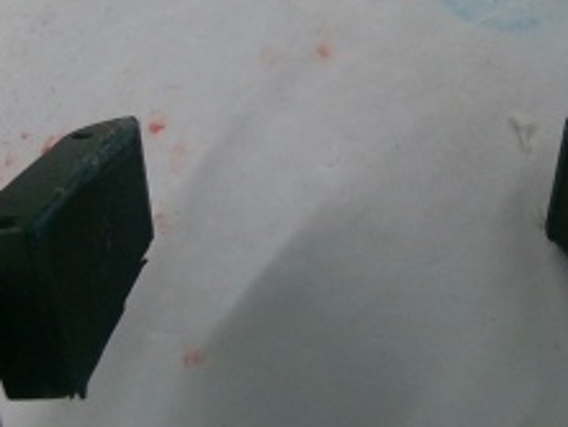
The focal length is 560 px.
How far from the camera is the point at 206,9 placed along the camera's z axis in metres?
0.151

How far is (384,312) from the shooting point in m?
0.106

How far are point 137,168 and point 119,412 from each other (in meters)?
0.052

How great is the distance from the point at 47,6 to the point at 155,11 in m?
0.041

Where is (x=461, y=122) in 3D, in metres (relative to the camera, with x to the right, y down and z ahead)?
(0.037, -0.019, 0.114)

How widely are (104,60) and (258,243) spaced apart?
76 millimetres

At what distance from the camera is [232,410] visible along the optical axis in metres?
0.110

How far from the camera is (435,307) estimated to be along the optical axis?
0.103 meters

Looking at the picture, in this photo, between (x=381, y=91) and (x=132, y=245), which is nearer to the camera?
(x=132, y=245)

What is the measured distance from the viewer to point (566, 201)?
8.6 cm

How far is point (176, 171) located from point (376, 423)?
7.2 centimetres

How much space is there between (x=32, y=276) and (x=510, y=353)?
0.077 m

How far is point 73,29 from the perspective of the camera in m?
0.167

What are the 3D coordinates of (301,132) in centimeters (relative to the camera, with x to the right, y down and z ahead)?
(0.4, -1.9, 12.7)

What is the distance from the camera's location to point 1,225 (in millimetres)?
73

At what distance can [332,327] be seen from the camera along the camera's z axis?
10.9cm

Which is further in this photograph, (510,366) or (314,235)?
(314,235)

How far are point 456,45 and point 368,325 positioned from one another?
6.5 cm

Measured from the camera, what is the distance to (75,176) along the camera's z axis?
0.083 m

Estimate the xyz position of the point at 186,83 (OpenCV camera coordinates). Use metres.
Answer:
(-0.025, -0.033, 0.144)

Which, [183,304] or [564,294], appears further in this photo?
[183,304]
